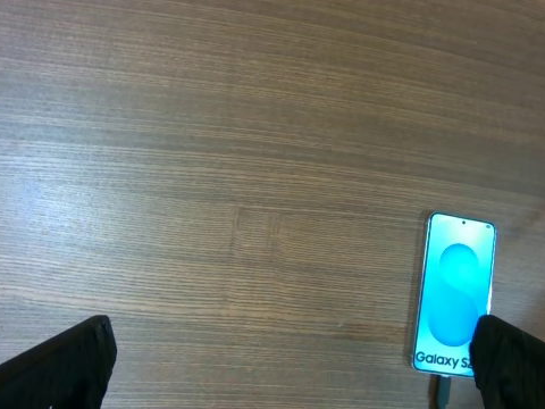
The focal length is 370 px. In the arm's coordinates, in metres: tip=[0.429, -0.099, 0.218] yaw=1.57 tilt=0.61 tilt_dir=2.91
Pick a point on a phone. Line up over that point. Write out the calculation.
Phone: pixel (458, 268)
Where the gripper would land: (251, 280)
Gap right in the picture ≈ 0.193 m
Gap up in the picture ≈ 0.011 m
Picture right, in the arm's axes = (cos(yaw), sin(yaw)) = (cos(1.57), sin(1.57)) = (0.001, 1.000)
Picture up, in the arm's axes = (-sin(yaw), cos(yaw)) = (-1.000, 0.001)
Move = gap right × picture right + gap up × picture up = 0.193 × (0.001, 1.000) + 0.011 × (-1.000, 0.001) = (-0.011, 0.193) m
New position = tip + move = (0.429, -0.099) + (-0.011, 0.193) = (0.418, 0.094) m
Length of the move = √((-0.011)² + 0.193²) = 0.193 m
Lined up before moving (within 0.02 m)? 0.193 ≥ 0.02, so no
